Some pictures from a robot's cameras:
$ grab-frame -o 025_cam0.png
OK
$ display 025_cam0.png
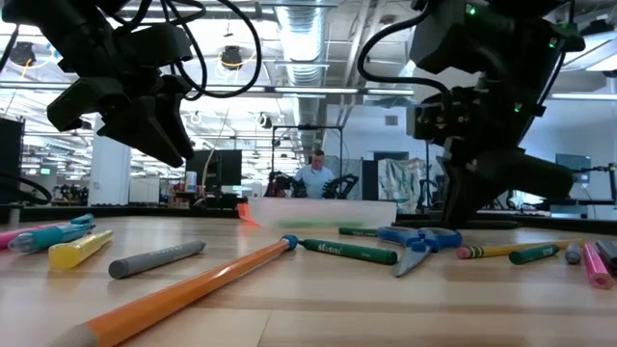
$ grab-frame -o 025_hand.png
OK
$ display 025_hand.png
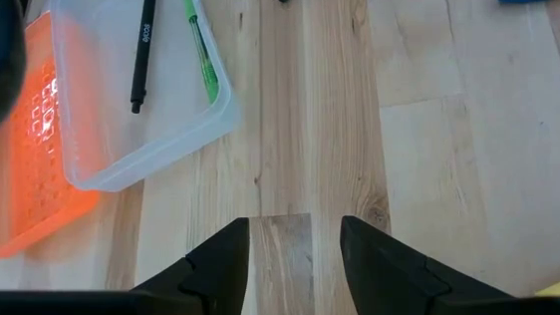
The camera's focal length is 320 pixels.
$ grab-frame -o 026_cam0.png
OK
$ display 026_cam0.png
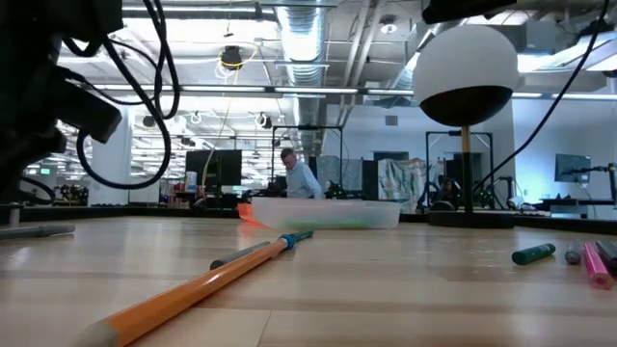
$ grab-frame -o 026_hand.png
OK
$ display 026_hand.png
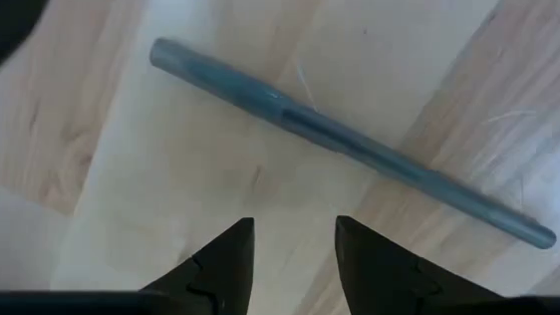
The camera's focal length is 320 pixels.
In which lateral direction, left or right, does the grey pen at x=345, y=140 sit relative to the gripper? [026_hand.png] right
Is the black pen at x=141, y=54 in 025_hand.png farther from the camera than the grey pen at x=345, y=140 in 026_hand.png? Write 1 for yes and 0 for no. 1
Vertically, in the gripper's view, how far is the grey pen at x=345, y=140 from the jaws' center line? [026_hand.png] up 1.2 inches
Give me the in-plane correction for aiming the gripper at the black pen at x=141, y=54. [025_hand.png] left 4.6 inches and up 2.4 inches
